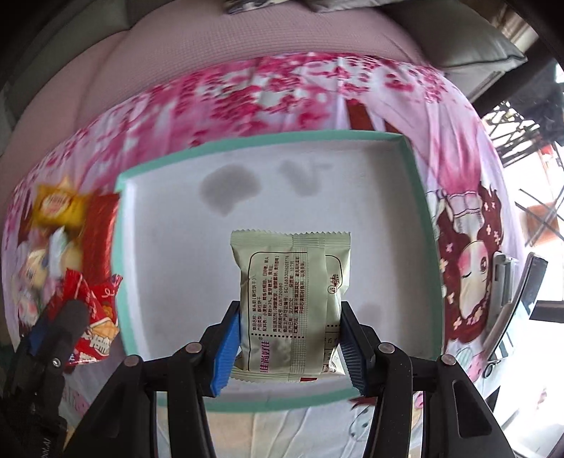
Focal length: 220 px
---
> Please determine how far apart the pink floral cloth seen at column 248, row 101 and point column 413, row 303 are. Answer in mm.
about 285 millimeters
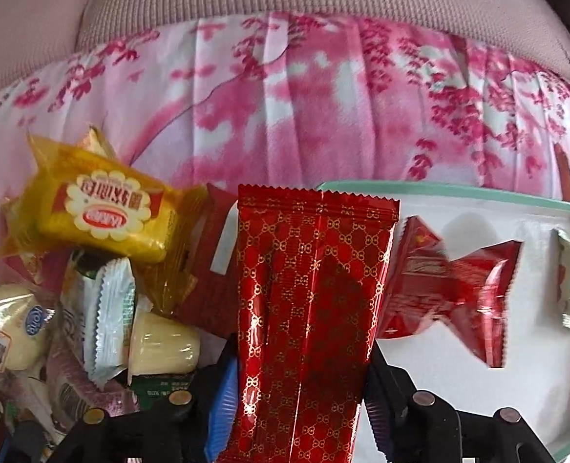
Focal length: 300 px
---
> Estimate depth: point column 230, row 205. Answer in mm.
about 153 millimeters
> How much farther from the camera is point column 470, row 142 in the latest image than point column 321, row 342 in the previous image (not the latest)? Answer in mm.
94 millimeters
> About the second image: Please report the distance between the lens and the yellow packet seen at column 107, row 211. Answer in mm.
about 119 millimeters
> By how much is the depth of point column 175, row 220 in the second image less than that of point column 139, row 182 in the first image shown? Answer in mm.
51 millimeters
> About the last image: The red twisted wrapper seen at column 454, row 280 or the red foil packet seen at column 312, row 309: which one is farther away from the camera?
the red twisted wrapper
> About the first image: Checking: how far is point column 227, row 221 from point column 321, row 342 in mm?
about 137 millimeters
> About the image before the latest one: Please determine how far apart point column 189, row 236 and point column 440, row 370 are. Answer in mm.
about 208 millimeters
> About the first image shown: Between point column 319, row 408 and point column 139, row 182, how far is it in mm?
about 300 millimeters
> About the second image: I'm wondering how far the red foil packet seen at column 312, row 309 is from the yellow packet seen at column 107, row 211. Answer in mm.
about 99 millimeters
